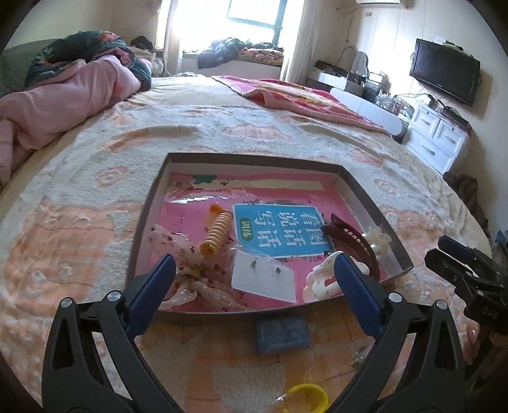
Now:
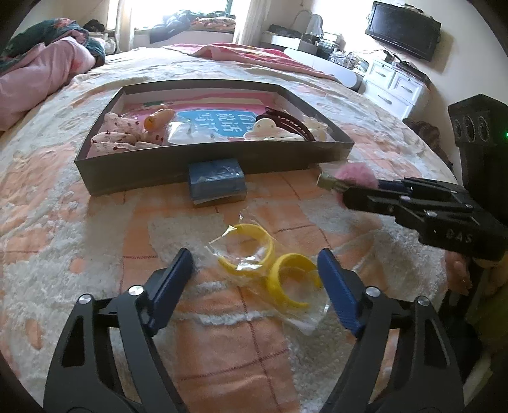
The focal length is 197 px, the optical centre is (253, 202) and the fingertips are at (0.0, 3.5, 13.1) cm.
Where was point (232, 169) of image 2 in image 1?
[299, 334]
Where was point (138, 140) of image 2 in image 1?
[196, 273]
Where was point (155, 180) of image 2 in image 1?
[217, 321]
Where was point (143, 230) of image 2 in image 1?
[207, 376]
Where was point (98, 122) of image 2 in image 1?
[144, 219]
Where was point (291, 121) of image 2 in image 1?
[358, 238]
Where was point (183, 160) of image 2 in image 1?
[251, 317]
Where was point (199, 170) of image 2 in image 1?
[267, 331]
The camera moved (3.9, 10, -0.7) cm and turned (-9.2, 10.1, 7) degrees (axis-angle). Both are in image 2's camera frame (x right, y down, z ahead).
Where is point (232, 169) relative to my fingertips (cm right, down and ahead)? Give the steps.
Match in image 1: (299, 334)
Lens distortion: too large to triangulate
Depth: about 15.0 cm
Right of the camera = (x - centre x) * depth / focal length = (232 - 253) * 15.0 / 197 = -1.6 cm
Down from the camera = (y - centre y) * depth / focal length = (169 - 202) * 15.0 / 197 = -2.5 cm
From the fingertips = (right, down, depth) - fingertips = (-1.6, -2.5, 15.0) - (0.0, 3.5, 13.1) = (-1.6, -6.0, 1.9) cm
Between the fingers? no
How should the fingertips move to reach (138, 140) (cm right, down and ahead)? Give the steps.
Match in image 1: (196, 273)
Lens distortion: too large to triangulate
Depth: about 16.0 cm
Right of the camera: about -11.1 cm
Down from the camera: about -6.1 cm
From the fingertips = (right, down, depth) - fingertips = (-11.1, -6.1, 16.0) - (0.0, 3.5, 13.1) = (-11.1, -9.6, 2.9) cm
Between the fingers? no
